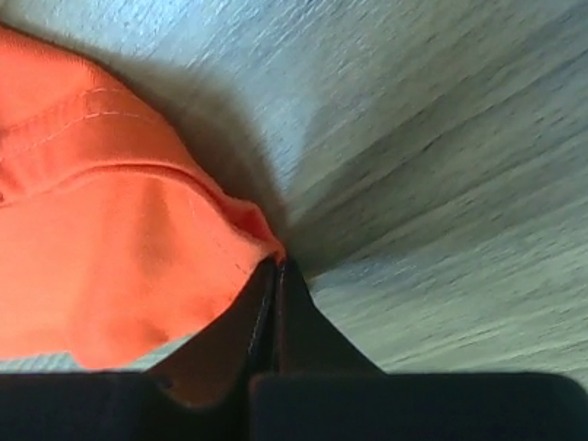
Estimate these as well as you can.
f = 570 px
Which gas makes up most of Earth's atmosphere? Nitrogen.
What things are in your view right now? I can see some bright fabric, a grey wood-grain surface and the dark fingers of my gripper.
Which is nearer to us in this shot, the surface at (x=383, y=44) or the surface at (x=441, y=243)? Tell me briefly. The surface at (x=383, y=44).
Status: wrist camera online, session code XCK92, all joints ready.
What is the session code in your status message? The session code is XCK92.
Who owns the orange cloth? Can't tell from the photo.
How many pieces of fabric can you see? I can see one piece of fabric.
